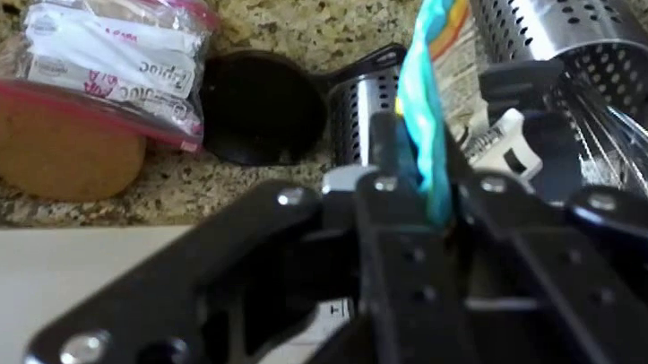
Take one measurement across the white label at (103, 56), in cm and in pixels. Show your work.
True span ≈ 15.1 cm
Opposite edges: (31, 41), (196, 76)
Span in pixels = √((196 − 31)² + (76 − 41)²) = 169 px
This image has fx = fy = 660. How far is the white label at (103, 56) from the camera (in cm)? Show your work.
Distance = focal length × true span / span in pixels = 660 × 15.1 / 169 = 59.0 cm
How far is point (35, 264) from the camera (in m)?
0.706
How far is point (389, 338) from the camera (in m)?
0.079
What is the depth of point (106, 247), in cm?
71.4
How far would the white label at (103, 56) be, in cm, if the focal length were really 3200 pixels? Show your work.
Distance = focal length × true span / span in pixels = 3200 × 15.1 / 169 = 285.9 cm
